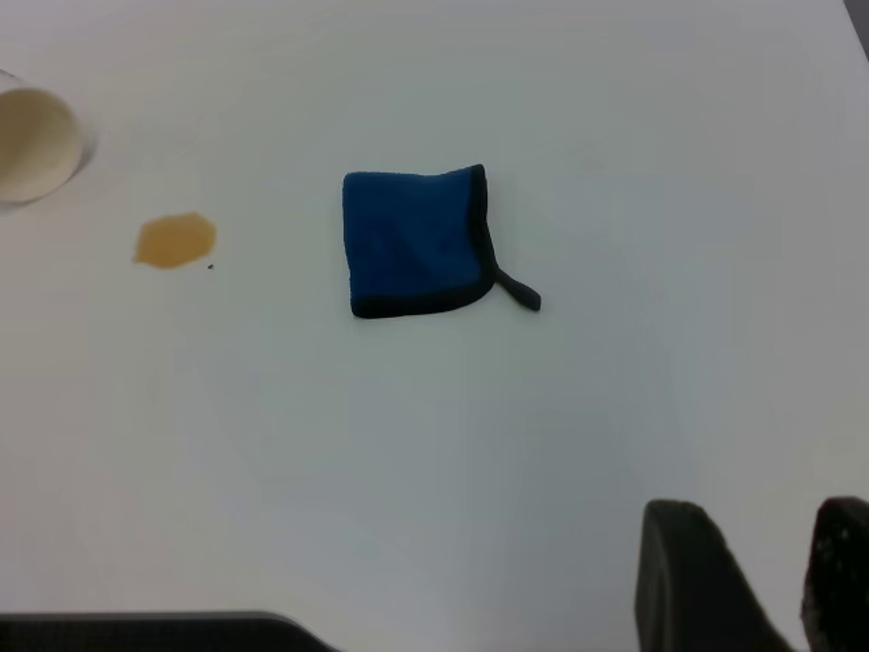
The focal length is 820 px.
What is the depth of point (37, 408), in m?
0.542
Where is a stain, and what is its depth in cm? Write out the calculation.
Pixel: (175, 239)
Opposite edges: (137, 247), (214, 235)
Apparent size = √((214 − 137)² + (247 − 235)²) = 78 px
Real size ≈ 5.7 cm
Distance = focal length × real size / apparent size = 820 × 5.7 / 78 = 59.9 cm
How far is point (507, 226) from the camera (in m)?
0.598
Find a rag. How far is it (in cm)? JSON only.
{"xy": [409, 246], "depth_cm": 58.2}
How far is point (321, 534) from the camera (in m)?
0.485
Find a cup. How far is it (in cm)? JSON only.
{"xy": [34, 141], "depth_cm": 63.4}
